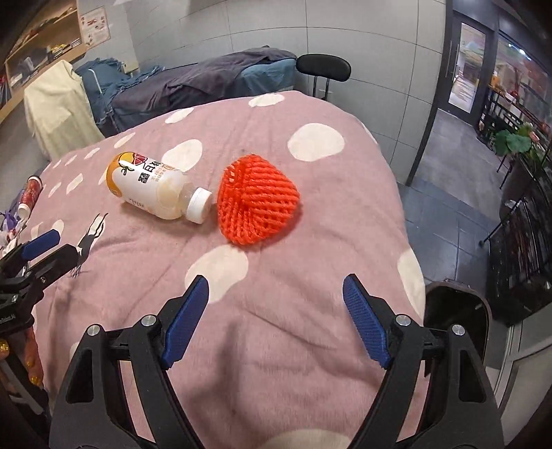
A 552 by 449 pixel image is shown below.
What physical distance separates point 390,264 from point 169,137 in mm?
386

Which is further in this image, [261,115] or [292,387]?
[261,115]

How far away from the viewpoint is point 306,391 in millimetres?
95

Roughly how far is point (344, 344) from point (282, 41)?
142.9 centimetres

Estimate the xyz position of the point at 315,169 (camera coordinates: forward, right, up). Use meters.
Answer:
(0.217, 0.040, 0.058)

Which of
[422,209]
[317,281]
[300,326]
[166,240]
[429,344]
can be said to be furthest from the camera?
[422,209]

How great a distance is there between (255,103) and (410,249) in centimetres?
34.0

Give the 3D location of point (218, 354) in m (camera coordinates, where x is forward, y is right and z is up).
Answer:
(0.120, -0.040, -0.088)

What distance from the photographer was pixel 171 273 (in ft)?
0.643

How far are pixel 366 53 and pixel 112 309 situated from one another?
1284mm

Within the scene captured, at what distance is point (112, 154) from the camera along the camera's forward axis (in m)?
0.385

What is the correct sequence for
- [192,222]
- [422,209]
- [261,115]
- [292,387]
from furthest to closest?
[422,209] > [261,115] > [192,222] > [292,387]

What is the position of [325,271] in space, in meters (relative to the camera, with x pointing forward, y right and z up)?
(0.149, 0.035, -0.035)

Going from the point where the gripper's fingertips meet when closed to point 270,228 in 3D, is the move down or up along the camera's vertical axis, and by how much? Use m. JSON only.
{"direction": "up", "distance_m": 0.032}

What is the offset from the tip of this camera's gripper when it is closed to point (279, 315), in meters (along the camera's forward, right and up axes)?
(0.002, 0.001, -0.024)

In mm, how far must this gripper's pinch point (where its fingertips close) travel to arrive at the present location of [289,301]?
20

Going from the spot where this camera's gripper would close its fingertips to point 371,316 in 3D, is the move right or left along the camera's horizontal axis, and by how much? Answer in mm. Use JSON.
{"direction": "right", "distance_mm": 39}

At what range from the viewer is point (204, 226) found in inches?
9.44

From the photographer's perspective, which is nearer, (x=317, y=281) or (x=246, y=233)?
(x=317, y=281)

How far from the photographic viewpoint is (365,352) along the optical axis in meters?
0.102

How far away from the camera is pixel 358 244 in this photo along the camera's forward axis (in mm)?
158

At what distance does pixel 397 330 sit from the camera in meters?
0.066

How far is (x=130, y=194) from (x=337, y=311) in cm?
23.9

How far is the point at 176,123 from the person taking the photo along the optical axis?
1.179 ft

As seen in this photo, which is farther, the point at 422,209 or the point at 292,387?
the point at 422,209

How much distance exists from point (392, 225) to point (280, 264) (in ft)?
0.344

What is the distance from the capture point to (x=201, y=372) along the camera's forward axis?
110mm
